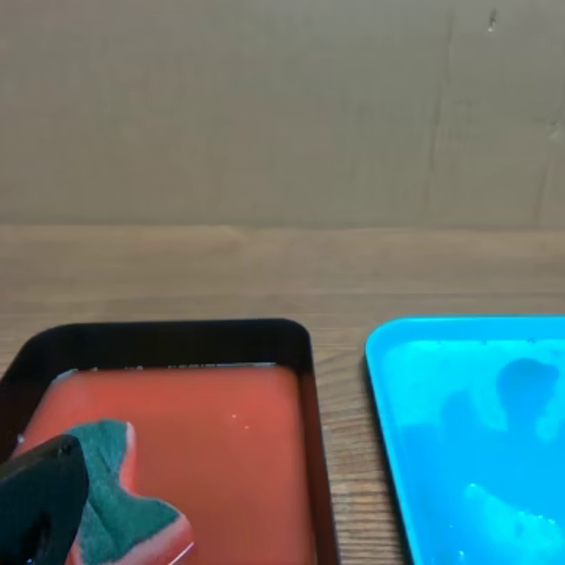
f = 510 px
Which gripper-frame move puts the fingers right at the sponge at (135, 532)? Reply in plain English. -> 0.090m to the left, 0.131m down and 0.086m forward to get there.
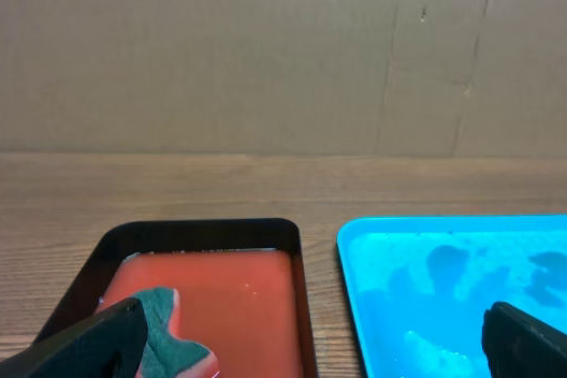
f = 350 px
Which gripper-frame move puts the fingers right at the sponge at (179, 364)? Reply in plain English. -> 0.090m to the left, 0.131m down and 0.086m forward to get there.
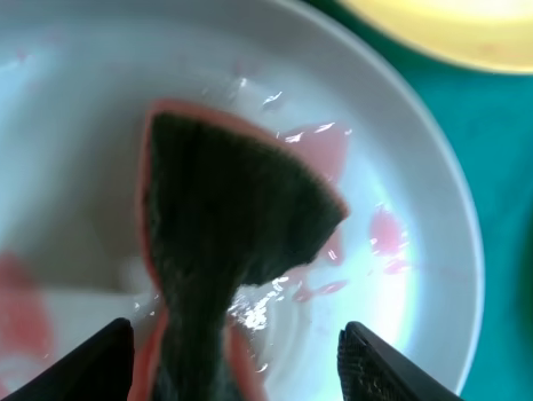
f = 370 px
Which gripper-frame move puts the fingers right at the sponge at (240, 212)? Reply in plain English. -> 0.001m to the right, 0.037m up and 0.001m back to get there.
